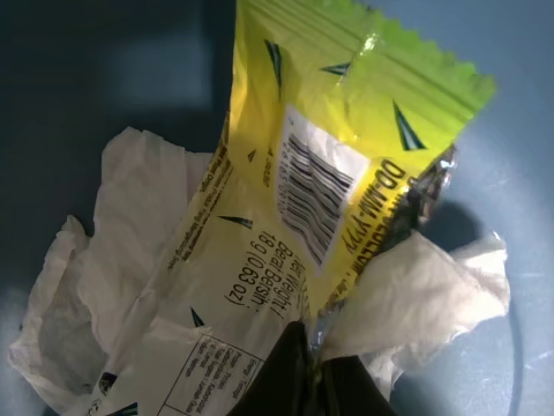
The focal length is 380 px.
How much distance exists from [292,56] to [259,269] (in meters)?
0.051

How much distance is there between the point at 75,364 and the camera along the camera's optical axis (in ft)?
0.348

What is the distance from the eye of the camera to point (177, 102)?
100 millimetres

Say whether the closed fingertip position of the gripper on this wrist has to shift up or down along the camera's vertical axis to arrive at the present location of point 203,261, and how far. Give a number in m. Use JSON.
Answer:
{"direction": "up", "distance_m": 0.021}

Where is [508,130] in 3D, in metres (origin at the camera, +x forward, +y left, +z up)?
(0.090, -0.059, 0.020)

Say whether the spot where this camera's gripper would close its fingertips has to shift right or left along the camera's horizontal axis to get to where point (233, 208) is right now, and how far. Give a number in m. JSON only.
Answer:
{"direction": "left", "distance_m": 0.018}

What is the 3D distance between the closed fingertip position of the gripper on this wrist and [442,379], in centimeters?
3.9

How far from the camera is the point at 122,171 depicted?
0.101 m

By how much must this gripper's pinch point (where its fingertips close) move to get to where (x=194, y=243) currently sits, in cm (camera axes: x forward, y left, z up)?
(0.0, 2.8, 2.5)

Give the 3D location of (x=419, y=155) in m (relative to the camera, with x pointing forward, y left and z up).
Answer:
(0.054, -0.021, 0.008)

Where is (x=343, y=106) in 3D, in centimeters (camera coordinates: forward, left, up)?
(5.8, -1.0, 1.6)

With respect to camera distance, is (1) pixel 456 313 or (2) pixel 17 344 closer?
(1) pixel 456 313

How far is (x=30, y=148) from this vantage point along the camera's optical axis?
4.17 inches

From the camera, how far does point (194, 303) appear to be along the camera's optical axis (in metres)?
0.096

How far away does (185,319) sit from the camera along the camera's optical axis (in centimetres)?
9.6

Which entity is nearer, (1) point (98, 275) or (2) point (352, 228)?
(2) point (352, 228)

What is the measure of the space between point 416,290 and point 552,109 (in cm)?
6.4

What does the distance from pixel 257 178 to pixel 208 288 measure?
0.104 ft

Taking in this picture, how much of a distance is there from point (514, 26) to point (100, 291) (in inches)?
4.93

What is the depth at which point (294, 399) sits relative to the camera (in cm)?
6.2

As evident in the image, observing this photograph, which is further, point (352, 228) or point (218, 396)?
point (218, 396)

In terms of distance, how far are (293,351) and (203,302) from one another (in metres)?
0.031

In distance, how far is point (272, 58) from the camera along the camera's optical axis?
64 mm

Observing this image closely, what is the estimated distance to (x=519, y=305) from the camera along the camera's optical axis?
0.299 ft

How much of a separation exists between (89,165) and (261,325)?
0.204ft
